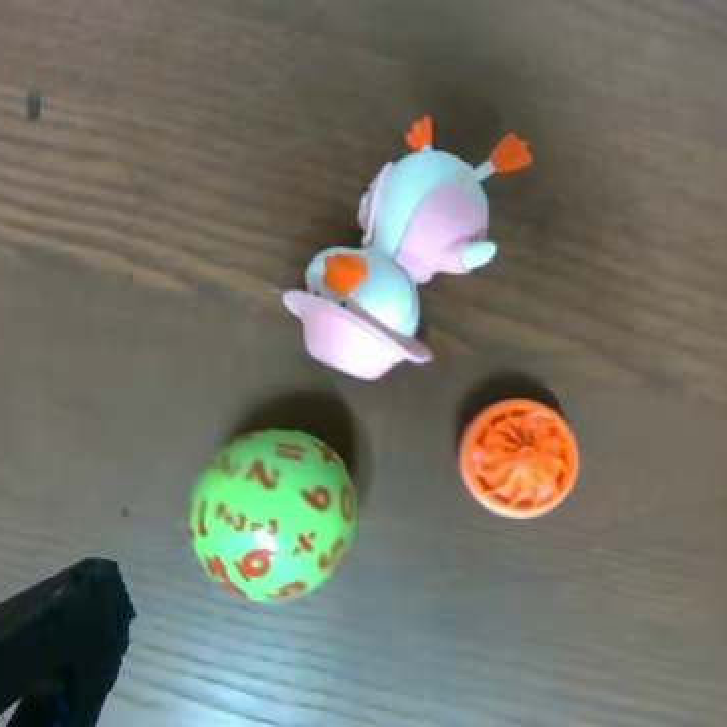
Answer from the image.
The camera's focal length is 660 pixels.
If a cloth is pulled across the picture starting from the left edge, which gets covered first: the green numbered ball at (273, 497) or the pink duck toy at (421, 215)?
The green numbered ball
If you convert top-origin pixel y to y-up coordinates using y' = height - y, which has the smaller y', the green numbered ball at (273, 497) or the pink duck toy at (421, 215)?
The green numbered ball
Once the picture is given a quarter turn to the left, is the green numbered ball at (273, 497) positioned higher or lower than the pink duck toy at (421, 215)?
Lower
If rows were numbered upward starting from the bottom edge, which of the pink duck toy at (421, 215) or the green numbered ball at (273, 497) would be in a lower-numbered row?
The green numbered ball
